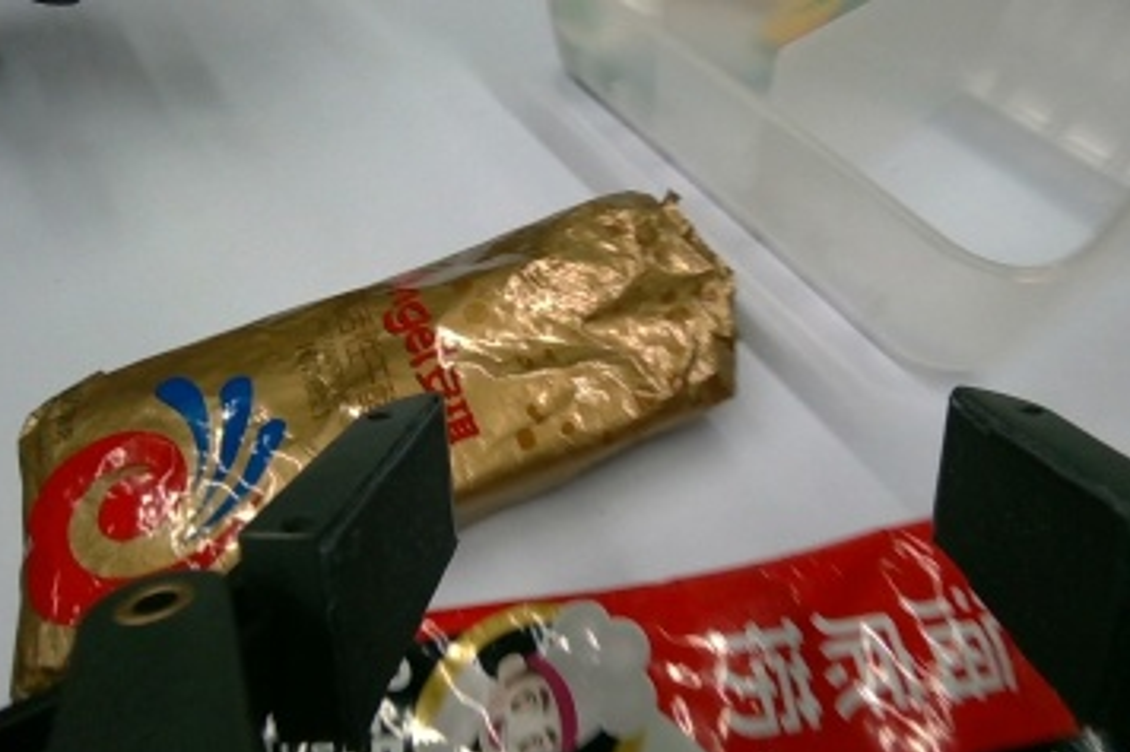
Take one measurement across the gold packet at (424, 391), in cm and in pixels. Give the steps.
Real size ~ 17.3 cm
Opposite edges: (26, 549), (729, 271)
Size in pixels = sqrt((729 - 26)**2 + (549 - 271)**2) = 756 px
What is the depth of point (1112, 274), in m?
0.221
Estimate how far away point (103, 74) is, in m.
0.291
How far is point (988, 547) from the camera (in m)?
0.088
